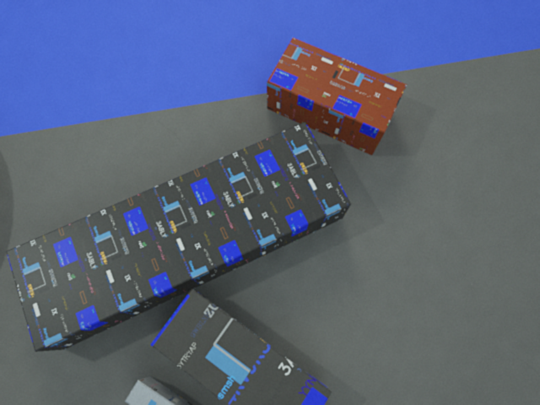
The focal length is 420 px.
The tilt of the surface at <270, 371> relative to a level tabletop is 0°.
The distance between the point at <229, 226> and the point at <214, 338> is 76 mm.
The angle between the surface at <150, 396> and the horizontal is 1°.
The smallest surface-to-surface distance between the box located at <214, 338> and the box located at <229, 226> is 6 mm.
